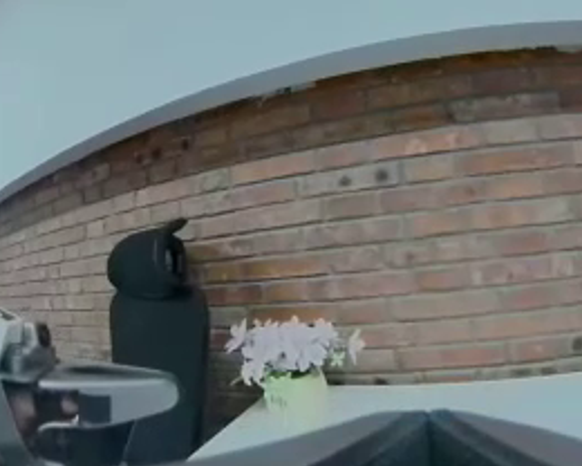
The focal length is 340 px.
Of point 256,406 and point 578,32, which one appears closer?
point 578,32

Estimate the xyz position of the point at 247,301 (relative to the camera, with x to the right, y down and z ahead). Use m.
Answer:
(-0.114, 0.171, 0.888)

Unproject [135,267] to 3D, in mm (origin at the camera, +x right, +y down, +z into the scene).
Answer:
(-371, 78, 835)

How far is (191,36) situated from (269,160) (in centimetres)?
34.7

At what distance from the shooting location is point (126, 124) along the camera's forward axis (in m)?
0.906

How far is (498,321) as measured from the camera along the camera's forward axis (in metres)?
0.596

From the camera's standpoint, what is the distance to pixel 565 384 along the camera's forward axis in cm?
45.3

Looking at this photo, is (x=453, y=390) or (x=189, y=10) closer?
(x=453, y=390)

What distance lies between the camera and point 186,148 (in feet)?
3.200

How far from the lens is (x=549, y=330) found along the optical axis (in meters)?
0.541

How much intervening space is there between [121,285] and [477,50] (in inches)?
39.38

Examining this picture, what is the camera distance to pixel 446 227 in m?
0.647

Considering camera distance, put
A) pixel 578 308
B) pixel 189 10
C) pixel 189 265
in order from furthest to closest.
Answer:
pixel 189 265 → pixel 189 10 → pixel 578 308

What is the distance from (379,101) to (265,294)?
0.530 meters

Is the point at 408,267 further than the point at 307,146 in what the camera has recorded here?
No

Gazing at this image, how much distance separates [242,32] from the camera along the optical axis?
709 millimetres

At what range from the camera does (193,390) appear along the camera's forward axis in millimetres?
646

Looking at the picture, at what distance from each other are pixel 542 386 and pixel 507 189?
1.344ft

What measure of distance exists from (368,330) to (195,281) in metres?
0.494

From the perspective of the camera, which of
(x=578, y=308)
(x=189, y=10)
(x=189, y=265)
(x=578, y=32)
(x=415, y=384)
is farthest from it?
(x=189, y=265)

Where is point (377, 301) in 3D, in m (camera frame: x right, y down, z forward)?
(0.184, 0.152, 0.724)

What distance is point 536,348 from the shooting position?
0.555 meters

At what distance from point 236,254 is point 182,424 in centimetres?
41.1
